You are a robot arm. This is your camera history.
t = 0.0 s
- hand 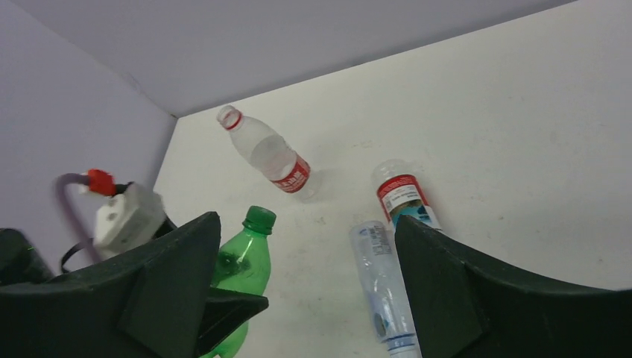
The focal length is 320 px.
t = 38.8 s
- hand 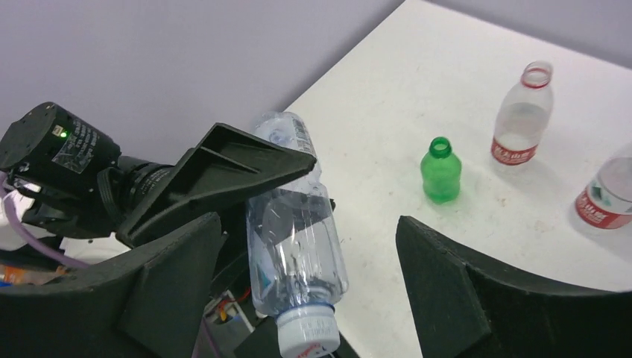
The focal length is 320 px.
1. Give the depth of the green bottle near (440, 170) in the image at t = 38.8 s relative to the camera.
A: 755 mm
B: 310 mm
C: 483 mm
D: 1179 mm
C
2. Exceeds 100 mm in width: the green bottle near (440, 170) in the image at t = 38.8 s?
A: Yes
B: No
B
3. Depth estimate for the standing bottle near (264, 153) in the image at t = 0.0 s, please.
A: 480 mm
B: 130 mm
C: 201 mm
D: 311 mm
A
